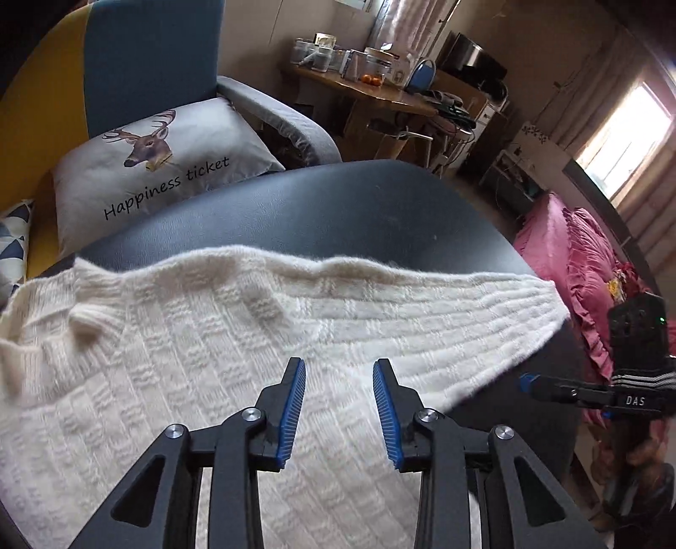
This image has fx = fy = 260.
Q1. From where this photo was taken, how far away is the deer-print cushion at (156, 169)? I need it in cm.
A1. roughly 36 cm

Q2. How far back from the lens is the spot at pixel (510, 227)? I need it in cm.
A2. roughly 176 cm

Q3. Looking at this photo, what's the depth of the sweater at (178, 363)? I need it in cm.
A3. roughly 14 cm

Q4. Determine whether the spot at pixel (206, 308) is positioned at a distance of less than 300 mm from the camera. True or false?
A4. true

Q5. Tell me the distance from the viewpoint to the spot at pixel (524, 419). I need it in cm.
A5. roughly 20 cm

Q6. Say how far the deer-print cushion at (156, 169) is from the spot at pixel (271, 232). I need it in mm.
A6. roughly 356 mm

